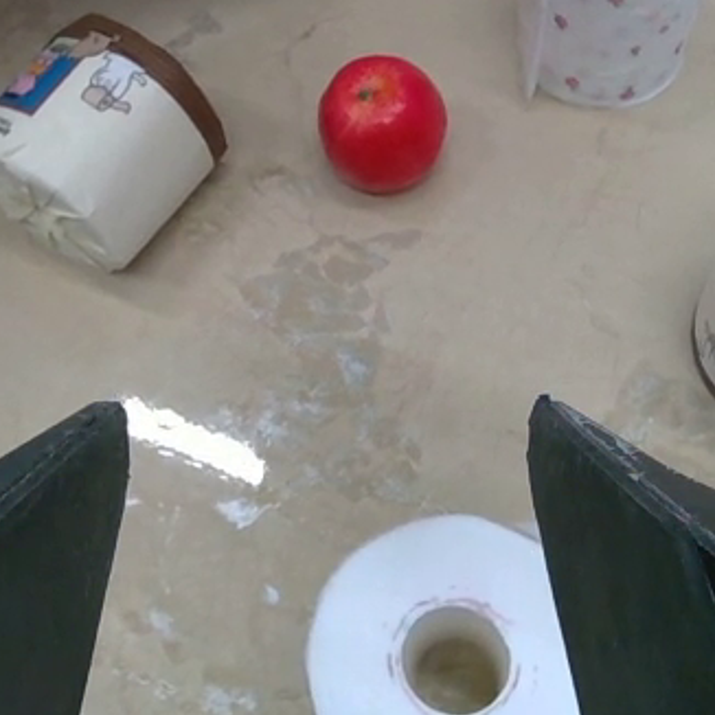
Input: From which side of the photo should a sideways-moving cover start so that the wrapped roll seen at [95, 141] stays visible longer than the upright bare white roll seen at [446, 672], left or right?
Output: right
Input: If I push the wrapped roll seen at [95, 141] from its right side, will it move toward the centre or away from the centre of the photo?
Output: away from the centre
